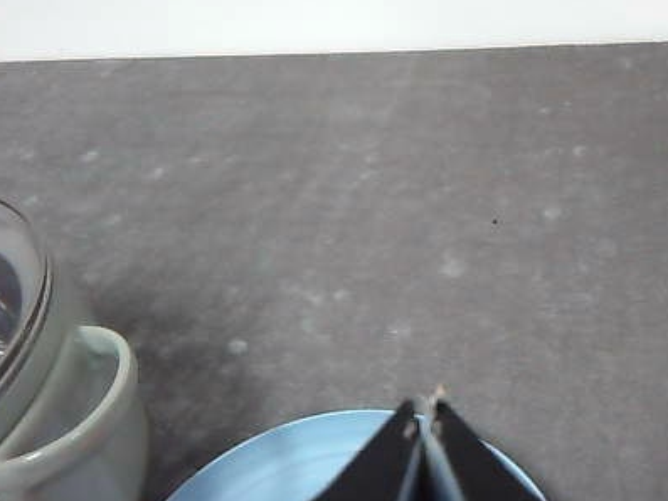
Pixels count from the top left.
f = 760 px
**Tell me the distance from the viewpoint to point <108, 343>. A rough figure will do.**
I'd say 313 millimetres.

**Tell me the distance from the viewpoint to point <320, 61>. A rough figure will do.**
I'd say 782 millimetres.

**Tell me the distance from the viewpoint to point <54, 147>. A rough figure will do.**
I'd say 725 millimetres.

**Tell me the distance from the viewpoint to point <426, 374>. A rough figure will do.**
I'd say 424 millimetres.

**Tell me the distance from the viewpoint to point <64, 194>. A rough figure will do.**
I'd say 655 millimetres.

**Tell me the distance from the viewpoint to point <381, 98>. A rough figure will do.**
I'd say 696 millimetres.

**How far is point <132, 5> from where the picture was taken? A rough figure will do.**
Around 832 millimetres.

